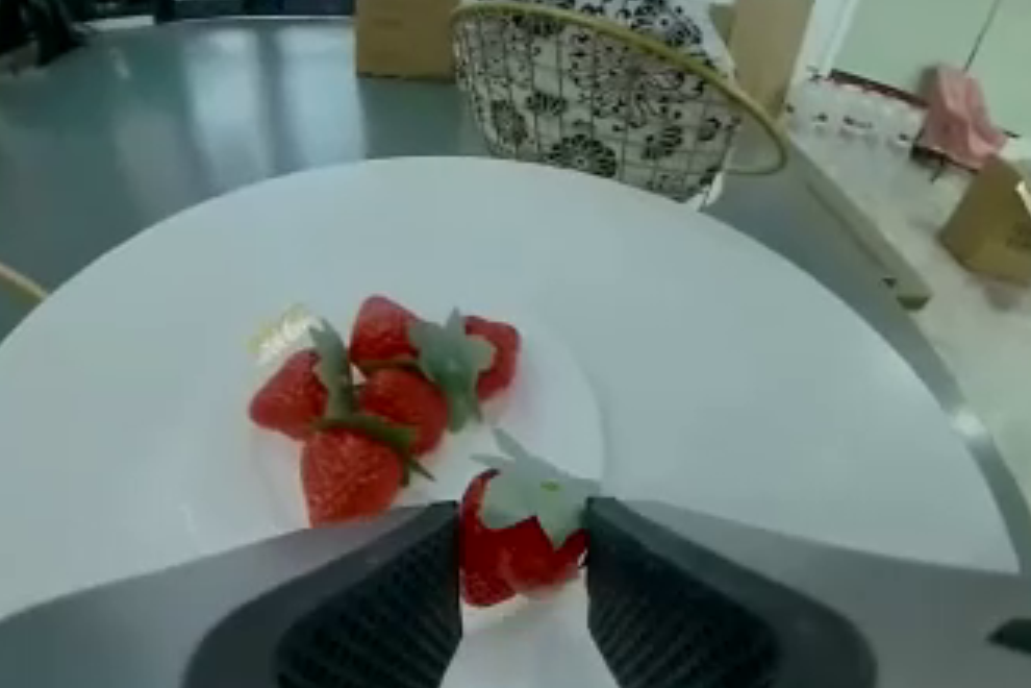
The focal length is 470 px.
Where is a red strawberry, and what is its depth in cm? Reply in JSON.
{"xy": [395, 392], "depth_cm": 15.3}
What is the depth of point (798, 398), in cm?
20.6
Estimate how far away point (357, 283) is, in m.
0.23
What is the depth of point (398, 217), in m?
0.27
